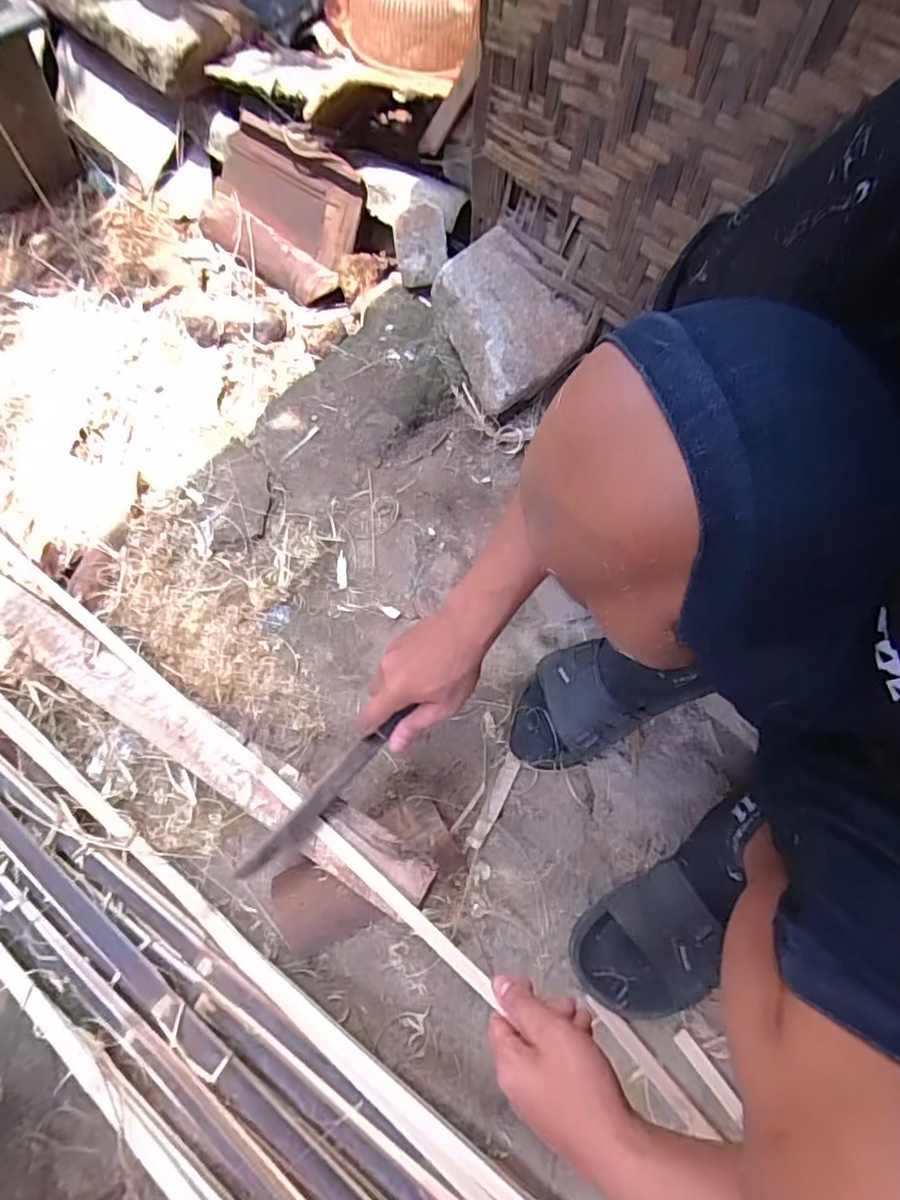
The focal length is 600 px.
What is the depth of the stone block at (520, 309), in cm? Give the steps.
Endpoints: (455, 255), (552, 384)
Real size ≈ 21.9 cm
Apparent size = √((552 - 455)² + (384 - 255)²) = 161 px
Distance = focal length × real size / apparent size = 600 × 21.9 / 161 = 81.6 cm
